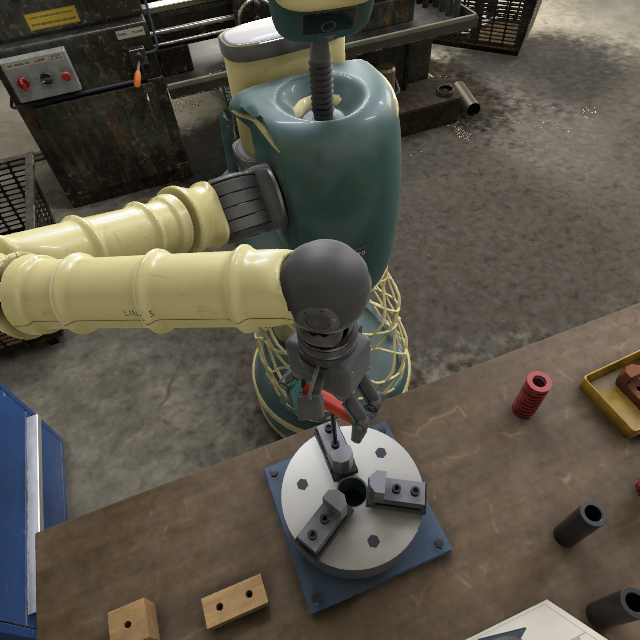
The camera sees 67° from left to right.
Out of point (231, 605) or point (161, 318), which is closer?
point (161, 318)

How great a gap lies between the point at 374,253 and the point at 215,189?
0.376m

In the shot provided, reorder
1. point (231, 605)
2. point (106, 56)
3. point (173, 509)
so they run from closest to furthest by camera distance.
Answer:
1. point (231, 605)
2. point (173, 509)
3. point (106, 56)

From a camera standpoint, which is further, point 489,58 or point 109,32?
point 489,58

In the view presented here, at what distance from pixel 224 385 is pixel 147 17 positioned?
5.544 ft

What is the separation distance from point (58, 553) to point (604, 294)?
2.115 metres

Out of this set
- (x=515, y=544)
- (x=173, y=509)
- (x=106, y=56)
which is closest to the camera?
(x=515, y=544)

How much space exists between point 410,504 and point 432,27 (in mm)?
2518

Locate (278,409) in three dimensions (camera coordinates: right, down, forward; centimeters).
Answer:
(-13.7, 29.5, 160.1)

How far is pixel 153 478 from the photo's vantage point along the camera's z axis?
1.664 meters

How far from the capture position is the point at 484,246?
2263mm

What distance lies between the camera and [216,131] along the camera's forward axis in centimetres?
300.7

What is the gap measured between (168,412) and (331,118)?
1.286 metres

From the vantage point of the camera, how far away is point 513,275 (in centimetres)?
214.2

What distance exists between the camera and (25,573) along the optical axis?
1.259m

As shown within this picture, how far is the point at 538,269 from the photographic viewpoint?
2156mm

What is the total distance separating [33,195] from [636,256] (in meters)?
2.620

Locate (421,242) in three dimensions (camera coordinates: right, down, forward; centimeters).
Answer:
(48.1, -36.8, 230.2)

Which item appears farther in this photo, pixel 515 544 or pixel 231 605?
pixel 515 544

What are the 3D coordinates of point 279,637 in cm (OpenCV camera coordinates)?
(-5.7, 44.8, 68.5)

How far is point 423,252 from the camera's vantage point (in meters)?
2.261

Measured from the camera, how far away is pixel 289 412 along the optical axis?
1.575 metres

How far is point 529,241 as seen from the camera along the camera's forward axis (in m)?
2.267
